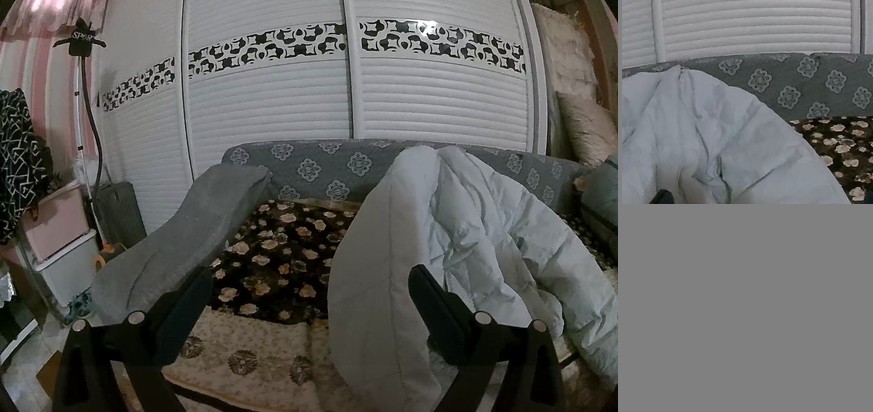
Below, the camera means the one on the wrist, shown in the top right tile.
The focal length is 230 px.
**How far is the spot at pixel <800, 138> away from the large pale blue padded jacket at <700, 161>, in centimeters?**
18.4cm

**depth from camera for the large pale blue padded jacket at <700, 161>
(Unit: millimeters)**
364mm

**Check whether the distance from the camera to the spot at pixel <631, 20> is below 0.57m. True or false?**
false

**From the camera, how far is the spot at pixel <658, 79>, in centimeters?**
60.3cm

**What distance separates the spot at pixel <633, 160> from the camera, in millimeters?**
395mm

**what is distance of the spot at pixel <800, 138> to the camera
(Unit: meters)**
0.413m

